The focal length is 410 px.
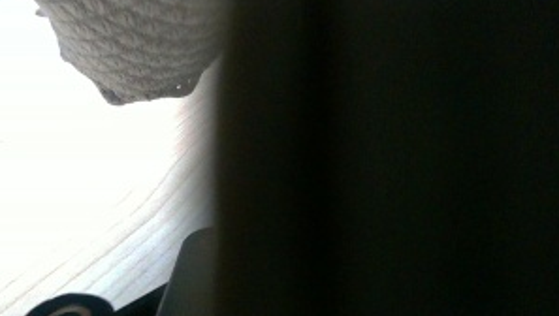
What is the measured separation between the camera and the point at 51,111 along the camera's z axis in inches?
9.61

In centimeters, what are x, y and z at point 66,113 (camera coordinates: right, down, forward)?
(-12.6, -2.6, 24.1)

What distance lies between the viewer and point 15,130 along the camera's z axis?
0.748ft

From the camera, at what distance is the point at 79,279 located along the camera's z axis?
0.493 feet

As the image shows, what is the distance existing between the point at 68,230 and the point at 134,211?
0.089ft

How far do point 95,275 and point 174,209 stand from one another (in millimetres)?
41

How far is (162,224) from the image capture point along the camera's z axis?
17.2 cm

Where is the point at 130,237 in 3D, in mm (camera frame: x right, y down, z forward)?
(-61, 33, 166)

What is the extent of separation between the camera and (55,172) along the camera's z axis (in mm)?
199

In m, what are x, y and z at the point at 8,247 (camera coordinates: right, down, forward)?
(-0.110, 0.036, 0.162)

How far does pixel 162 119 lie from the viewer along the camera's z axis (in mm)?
235

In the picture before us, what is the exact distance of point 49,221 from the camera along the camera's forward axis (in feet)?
0.570

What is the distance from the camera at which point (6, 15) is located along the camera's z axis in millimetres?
377

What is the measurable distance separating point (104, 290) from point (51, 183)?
0.243ft

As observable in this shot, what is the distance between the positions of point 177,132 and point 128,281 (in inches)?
3.77

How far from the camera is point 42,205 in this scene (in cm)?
18.1
